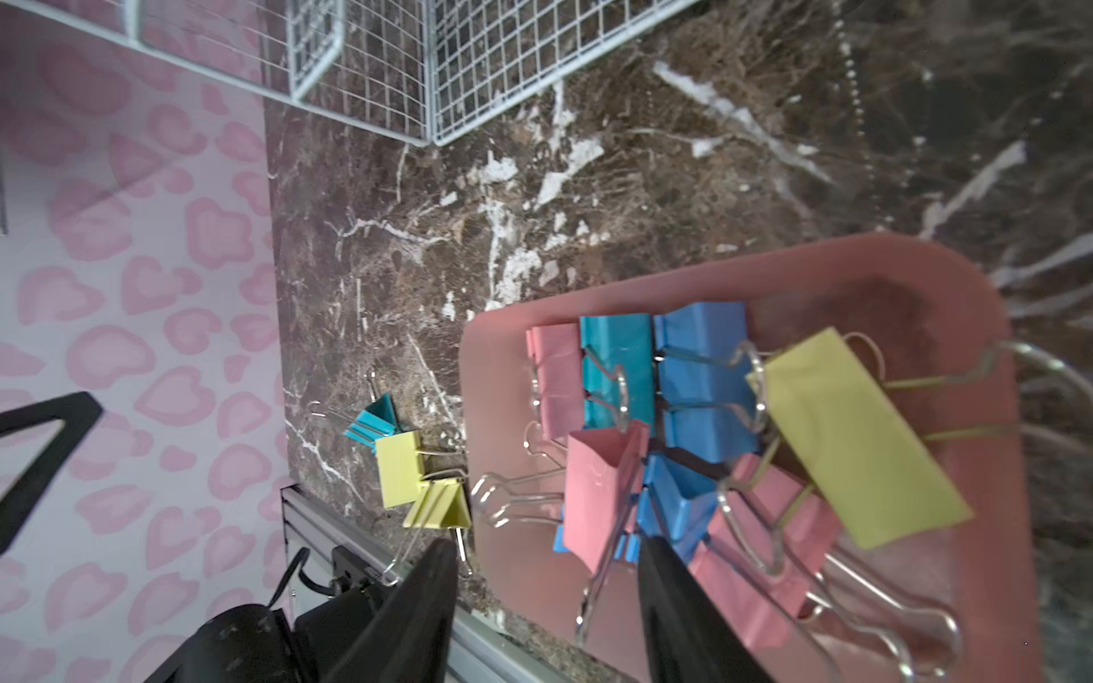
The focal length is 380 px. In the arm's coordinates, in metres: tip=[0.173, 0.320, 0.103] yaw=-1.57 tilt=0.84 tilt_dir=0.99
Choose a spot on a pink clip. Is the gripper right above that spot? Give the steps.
Pink clip: pixel (552, 340)
Spot straight below the gripper: (646, 494)
Gap right in the image ~ -0.059 m
Gap up in the image ~ 0.048 m
Image right, in the arm's axes = (cos(yaw), sin(yaw)) = (cos(-1.57), sin(-1.57)) = (0.001, -1.000)
Image up, in the arm's axes = (-sin(yaw), cos(yaw)) = (1.000, 0.001)
Move = gap right * image right + gap up * image up = -0.059 * (0.001, -1.000) + 0.048 * (1.000, 0.001) = (0.048, 0.059) m
Target = tip + move = (0.173, 0.320) + (0.048, 0.059) = (0.221, 0.379) m
Length of the move = sqrt(0.048**2 + 0.059**2) = 0.076 m
Lined up (within 0.02 m)? 0.076 >= 0.02, so no
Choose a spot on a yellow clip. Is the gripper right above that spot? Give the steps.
Yellow clip: pixel (890, 492)
Spot straight below the gripper: (646, 494)
Gap right in the image ~ 0.062 m
Gap up in the image ~ 0.016 m
Image right, in the arm's axes = (cos(yaw), sin(yaw)) = (cos(-1.57), sin(-1.57)) = (0.001, -1.000)
Image up, in the arm's axes = (-sin(yaw), cos(yaw)) = (1.000, 0.001)
Move = gap right * image right + gap up * image up = 0.062 * (0.001, -1.000) + 0.016 * (1.000, 0.001) = (0.016, -0.062) m
Target = tip + move = (0.173, 0.320) + (0.016, -0.062) = (0.189, 0.258) m
Length of the move = sqrt(0.016**2 + (-0.062)**2) = 0.064 m
Lined up (within 0.02 m)? 0.064 >= 0.02, so no
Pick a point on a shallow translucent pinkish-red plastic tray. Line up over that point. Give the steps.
Shallow translucent pinkish-red plastic tray: pixel (965, 565)
Spot straight below the gripper: (646, 494)
Gap right in the image ~ 0.078 m
Gap up in the image ~ -0.010 m
Image right, in the arm's axes = (cos(yaw), sin(yaw)) = (cos(-1.57), sin(-1.57)) = (0.001, -1.000)
Image up, in the arm's axes = (-sin(yaw), cos(yaw)) = (1.000, 0.001)
Move = gap right * image right + gap up * image up = 0.078 * (0.001, -1.000) + (-0.010) * (1.000, 0.001) = (-0.010, -0.078) m
Target = tip + move = (0.173, 0.320) + (-0.010, -0.078) = (0.163, 0.242) m
Length of the move = sqrt((-0.010)**2 + (-0.078)**2) = 0.079 m
Lined up already (within 0.02 m)? 0.079 >= 0.02, so no
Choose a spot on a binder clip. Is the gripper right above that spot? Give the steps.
Binder clip: pixel (703, 347)
Spot straight below the gripper: (646, 494)
Gap right in the image ~ 0.013 m
Gap up in the image ~ 0.048 m
Image right, in the arm's axes = (cos(yaw), sin(yaw)) = (cos(-1.57), sin(-1.57)) = (0.001, -1.000)
Image up, in the arm's axes = (-sin(yaw), cos(yaw)) = (1.000, 0.001)
Move = gap right * image right + gap up * image up = 0.013 * (0.001, -1.000) + 0.048 * (1.000, 0.001) = (0.048, -0.013) m
Target = tip + move = (0.173, 0.320) + (0.048, -0.013) = (0.221, 0.307) m
Length of the move = sqrt(0.048**2 + (-0.013)**2) = 0.050 m
Lined up (within 0.02 m)? 0.050 >= 0.02, so no
